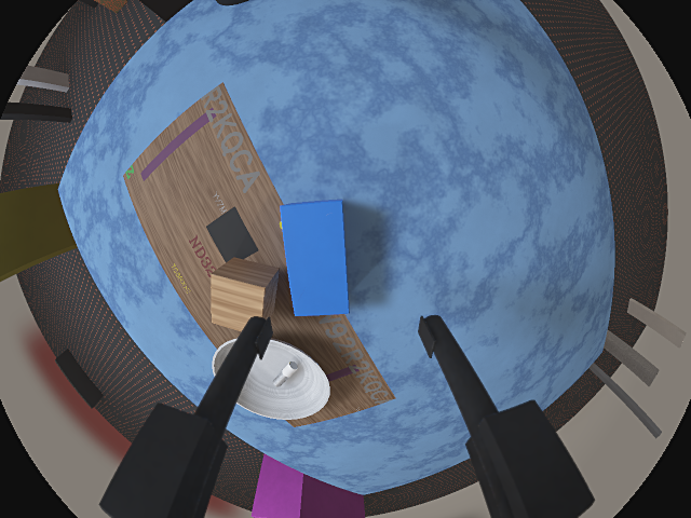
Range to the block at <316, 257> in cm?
21.1 cm

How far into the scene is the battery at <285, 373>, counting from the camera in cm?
28.4 cm

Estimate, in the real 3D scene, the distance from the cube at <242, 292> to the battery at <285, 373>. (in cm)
14.9 cm

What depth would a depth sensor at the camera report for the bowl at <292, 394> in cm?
30.8 cm

